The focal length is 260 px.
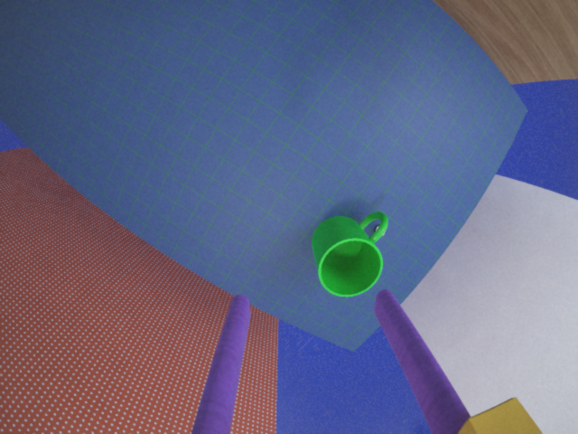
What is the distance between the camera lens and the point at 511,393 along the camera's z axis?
0.32 meters

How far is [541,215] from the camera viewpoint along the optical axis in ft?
1.57

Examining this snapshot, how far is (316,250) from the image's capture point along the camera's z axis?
1.113 feet

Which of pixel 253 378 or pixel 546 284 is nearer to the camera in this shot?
pixel 546 284

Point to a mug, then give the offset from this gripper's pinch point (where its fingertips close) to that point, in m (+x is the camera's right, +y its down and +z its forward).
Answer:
(349, 258), offset (0.082, 0.021, 0.276)

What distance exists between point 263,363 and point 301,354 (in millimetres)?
892

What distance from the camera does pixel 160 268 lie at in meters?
0.80

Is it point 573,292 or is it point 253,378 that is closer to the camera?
point 573,292

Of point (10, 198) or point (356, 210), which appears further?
point (10, 198)

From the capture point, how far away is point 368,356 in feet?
4.96

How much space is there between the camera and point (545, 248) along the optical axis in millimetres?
433

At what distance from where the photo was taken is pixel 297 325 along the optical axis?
442mm

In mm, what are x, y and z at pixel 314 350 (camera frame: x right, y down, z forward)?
(160, 830, 1475)

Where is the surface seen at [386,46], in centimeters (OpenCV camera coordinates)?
(14.1, -24.8, 30.5)

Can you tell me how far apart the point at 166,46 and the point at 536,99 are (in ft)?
6.43

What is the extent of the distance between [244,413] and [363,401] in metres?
1.72

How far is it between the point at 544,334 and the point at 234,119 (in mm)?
751

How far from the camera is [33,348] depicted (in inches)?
11.74
